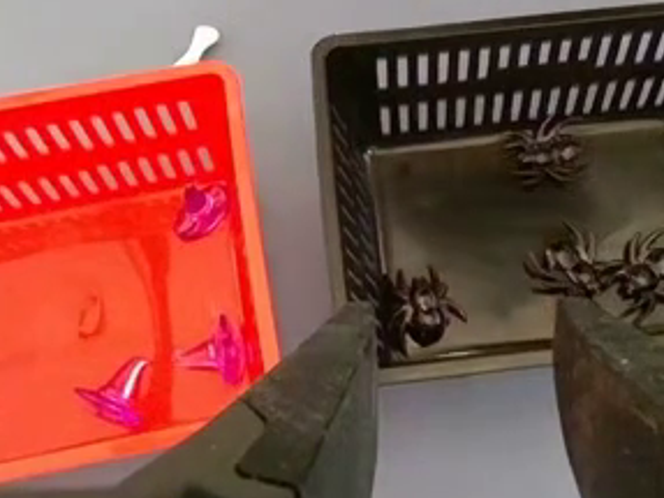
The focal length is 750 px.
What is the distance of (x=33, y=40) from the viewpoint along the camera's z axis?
31.4cm

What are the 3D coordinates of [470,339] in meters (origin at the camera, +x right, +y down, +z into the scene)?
(0.048, 0.031, 0.254)

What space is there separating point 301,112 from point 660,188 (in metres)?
0.14

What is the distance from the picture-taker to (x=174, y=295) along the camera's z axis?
26.8cm

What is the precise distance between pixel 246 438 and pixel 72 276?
22.2 centimetres

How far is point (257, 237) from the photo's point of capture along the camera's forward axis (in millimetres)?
214

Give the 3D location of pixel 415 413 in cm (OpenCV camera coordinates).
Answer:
(2.8, 5.4, 24.8)

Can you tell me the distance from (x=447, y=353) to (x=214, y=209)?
0.321 ft

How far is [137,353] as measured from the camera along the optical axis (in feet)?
0.86

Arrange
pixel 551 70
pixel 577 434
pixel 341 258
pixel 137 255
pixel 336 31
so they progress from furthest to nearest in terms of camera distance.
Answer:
pixel 336 31 > pixel 137 255 > pixel 551 70 > pixel 341 258 > pixel 577 434

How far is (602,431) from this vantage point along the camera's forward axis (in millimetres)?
84

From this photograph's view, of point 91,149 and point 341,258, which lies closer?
point 341,258

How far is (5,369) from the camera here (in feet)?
0.87

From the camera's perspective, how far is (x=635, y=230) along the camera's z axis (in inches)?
10.35

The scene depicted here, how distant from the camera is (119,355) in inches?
10.33

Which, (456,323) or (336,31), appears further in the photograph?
(336,31)

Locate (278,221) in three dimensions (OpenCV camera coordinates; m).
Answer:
(-0.019, -0.010, 0.277)

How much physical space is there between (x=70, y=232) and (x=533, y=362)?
17.3 cm

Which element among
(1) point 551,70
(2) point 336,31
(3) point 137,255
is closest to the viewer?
(1) point 551,70

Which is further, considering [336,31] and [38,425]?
[336,31]

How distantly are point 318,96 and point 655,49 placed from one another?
0.383ft

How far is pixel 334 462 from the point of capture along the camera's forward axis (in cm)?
7.3

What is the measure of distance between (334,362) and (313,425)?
15 mm
